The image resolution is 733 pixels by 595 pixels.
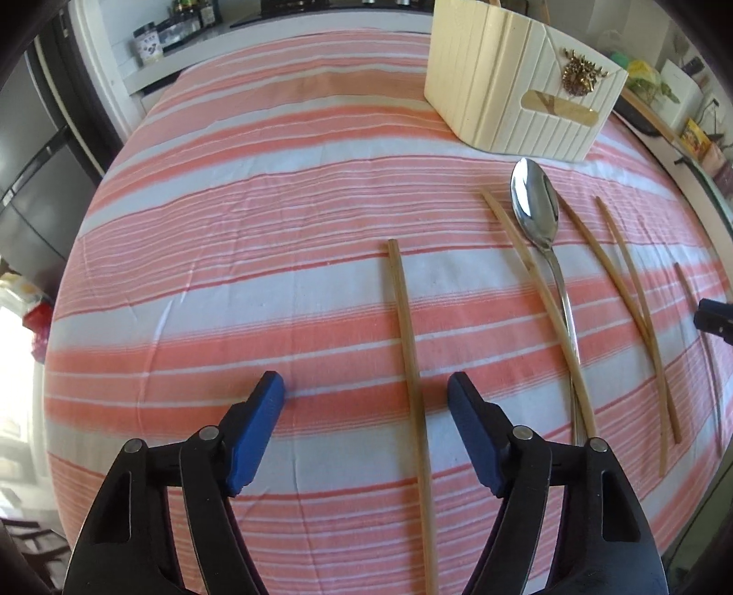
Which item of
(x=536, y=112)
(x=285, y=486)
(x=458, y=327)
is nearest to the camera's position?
(x=285, y=486)

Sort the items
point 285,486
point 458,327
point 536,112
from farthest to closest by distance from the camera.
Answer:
point 536,112 → point 458,327 → point 285,486

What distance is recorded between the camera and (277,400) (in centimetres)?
10.4

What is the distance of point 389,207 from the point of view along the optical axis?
159 millimetres

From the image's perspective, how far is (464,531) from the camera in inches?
3.48

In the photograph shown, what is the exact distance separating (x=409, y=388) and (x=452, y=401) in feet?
0.065

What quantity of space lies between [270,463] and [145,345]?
0.094 metres

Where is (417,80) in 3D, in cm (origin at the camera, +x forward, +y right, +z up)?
(24.8, 6.2, 25.7)

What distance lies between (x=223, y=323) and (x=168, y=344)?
0.036 m

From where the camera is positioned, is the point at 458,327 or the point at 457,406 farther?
the point at 458,327

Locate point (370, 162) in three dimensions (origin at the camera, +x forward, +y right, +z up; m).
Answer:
(0.176, 0.004, 0.095)

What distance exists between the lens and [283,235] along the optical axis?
0.492 ft

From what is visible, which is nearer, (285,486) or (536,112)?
(285,486)

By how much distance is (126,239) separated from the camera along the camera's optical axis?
152mm

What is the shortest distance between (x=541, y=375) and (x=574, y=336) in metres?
0.035

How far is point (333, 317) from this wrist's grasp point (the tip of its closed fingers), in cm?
3.1

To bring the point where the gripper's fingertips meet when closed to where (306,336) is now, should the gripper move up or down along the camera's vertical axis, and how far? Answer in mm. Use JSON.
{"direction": "up", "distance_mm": 19}

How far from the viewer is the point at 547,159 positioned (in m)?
0.194

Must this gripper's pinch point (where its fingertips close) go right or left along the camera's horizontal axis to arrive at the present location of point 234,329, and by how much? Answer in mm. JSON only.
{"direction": "left", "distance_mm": 63}

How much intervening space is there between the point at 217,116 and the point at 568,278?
0.337 meters

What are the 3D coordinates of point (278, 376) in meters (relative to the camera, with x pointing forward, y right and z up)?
(0.108, -0.035, -0.030)

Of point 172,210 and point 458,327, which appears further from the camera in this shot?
point 172,210

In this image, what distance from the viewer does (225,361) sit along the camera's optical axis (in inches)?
4.75

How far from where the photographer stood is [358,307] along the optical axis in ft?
0.436

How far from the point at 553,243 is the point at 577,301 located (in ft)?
0.138

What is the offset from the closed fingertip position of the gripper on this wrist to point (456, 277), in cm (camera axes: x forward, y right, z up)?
(1.0, 4.8, 4.8)

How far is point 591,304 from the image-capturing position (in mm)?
135
